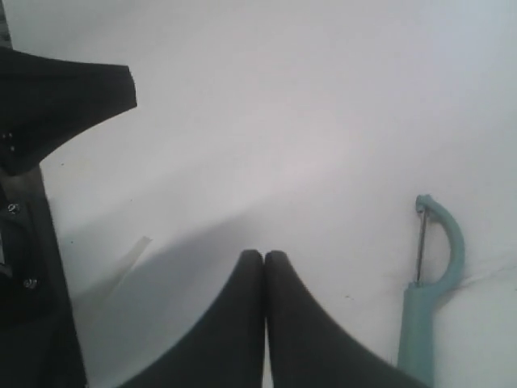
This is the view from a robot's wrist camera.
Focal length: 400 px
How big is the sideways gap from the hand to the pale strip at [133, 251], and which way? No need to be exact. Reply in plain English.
The side offset from the fingertips to the pale strip at [133, 251] works out to 102 millimeters to the left.

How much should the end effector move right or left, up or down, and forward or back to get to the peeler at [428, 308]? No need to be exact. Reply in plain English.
The move that takes the tool tip to the peeler at [428, 308], in its own frame, is 111 millimeters to the right, 97 millimeters down and 114 millimeters forward.

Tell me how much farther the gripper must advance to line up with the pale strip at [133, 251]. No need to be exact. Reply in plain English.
Ignoring sideways offset, the pale strip at [133, 251] is ahead of the fingertips along the approach axis by 190 millimeters.

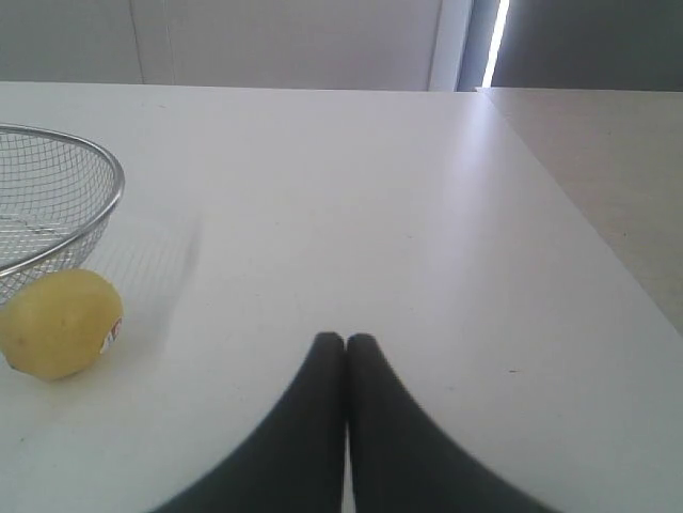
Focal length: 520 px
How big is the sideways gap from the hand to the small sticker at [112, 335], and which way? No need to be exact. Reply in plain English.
The side offset from the fingertips to the small sticker at [112, 335] works out to 139 millimeters to the left.

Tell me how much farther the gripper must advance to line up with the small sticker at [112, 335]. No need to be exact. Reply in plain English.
Ignoring sideways offset, the small sticker at [112, 335] is ahead of the fingertips along the approach axis by 184 millimeters.

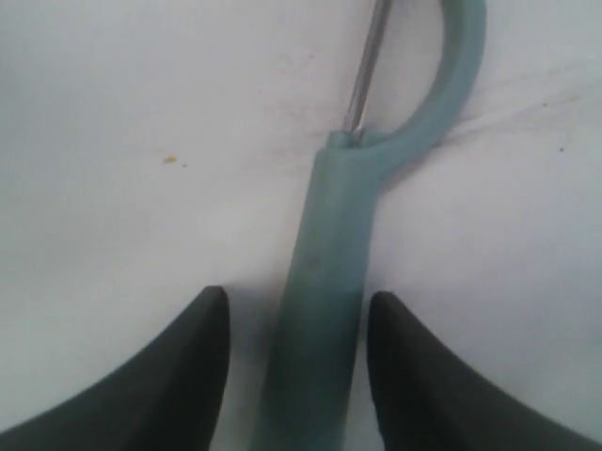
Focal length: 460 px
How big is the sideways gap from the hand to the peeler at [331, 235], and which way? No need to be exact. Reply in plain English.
The side offset from the fingertips to the peeler at [331, 235] works out to 7 millimeters to the right.

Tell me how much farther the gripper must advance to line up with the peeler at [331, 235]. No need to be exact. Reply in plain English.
Ignoring sideways offset, the peeler at [331, 235] is ahead of the fingertips along the approach axis by 8 millimeters.

